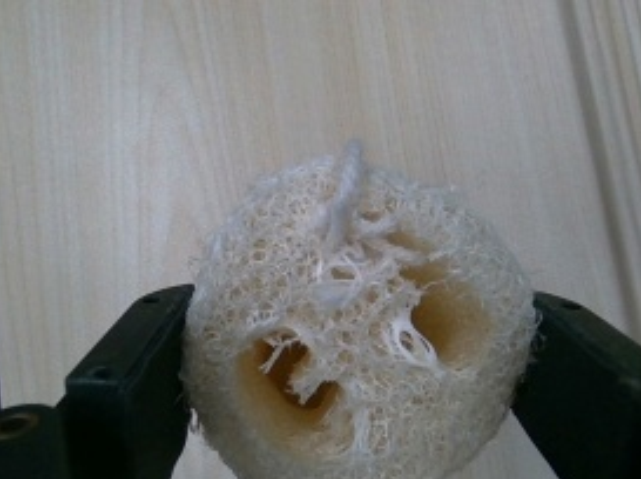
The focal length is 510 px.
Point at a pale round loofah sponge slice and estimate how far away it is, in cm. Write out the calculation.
Position in the image: (360, 322)
Endpoints: (225, 459), (471, 213)
Apparent span = sqrt((471 - 225)**2 + (459 - 213)**2) = 348 px
Physical span ~ 5.1 cm
Depth = focal length * physical span / apparent span = 510 * 5.1 / 348 = 7.5 cm
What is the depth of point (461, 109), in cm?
16.8
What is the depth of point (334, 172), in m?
0.070
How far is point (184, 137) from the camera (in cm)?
17.4
